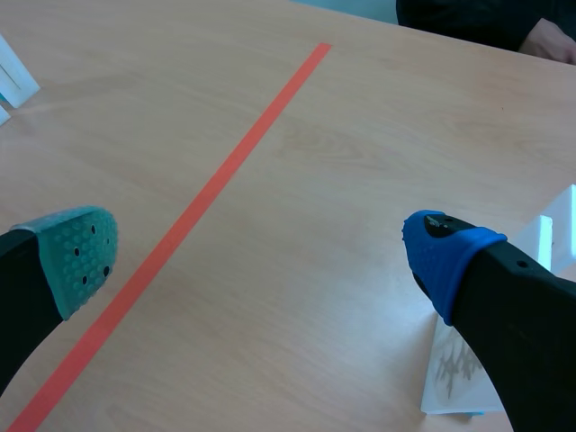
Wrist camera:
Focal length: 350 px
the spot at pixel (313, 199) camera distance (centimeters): 39
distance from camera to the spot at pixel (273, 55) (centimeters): 53
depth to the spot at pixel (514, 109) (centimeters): 46
